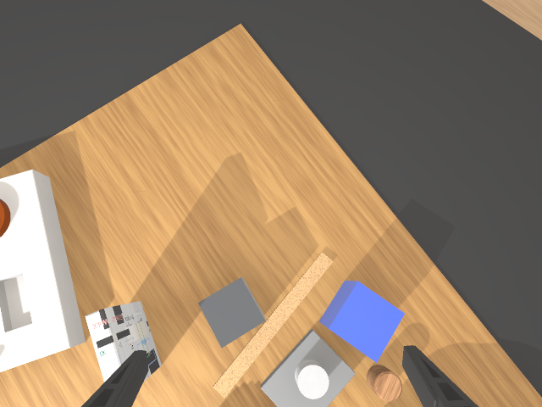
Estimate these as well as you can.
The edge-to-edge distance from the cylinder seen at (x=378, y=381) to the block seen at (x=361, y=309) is 0.015 m.
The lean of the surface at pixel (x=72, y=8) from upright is 90°.
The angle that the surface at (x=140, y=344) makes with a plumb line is 0°.
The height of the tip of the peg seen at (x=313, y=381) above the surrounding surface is 0.019 m.
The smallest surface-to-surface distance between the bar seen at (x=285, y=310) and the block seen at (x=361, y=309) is 0.018 m.
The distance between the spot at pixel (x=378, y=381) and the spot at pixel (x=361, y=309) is 0.059 m.
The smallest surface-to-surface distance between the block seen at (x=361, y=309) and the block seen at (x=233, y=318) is 0.046 m.
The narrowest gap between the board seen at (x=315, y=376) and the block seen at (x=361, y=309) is 0.008 m.
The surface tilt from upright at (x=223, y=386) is 90°.
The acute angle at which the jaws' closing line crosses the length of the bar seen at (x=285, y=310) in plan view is 49°.
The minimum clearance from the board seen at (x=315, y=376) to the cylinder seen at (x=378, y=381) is 0.011 m.
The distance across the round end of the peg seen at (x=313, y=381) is 0.023 m.
